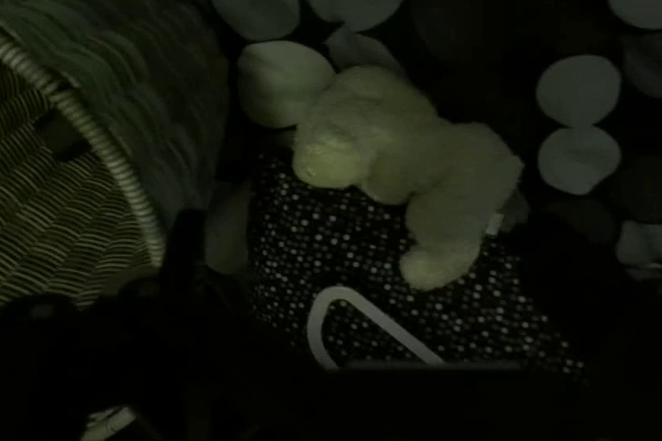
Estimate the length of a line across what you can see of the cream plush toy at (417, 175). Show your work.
Physical span ≈ 15.4 cm
Opposite edges: (327, 89), (482, 238)
Span in pixels = √((482 − 327)² + (238 − 89)²) = 215 px
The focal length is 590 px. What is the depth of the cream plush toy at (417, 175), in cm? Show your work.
Distance = focal length × physical span / span in pixels = 590 × 15.4 / 215 = 42.3 cm
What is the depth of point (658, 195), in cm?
43.0
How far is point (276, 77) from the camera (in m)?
0.467
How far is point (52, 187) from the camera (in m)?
0.514
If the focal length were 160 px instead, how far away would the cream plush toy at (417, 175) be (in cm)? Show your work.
Distance = focal length × physical span / span in pixels = 160 × 15.4 / 215 = 11.5 cm
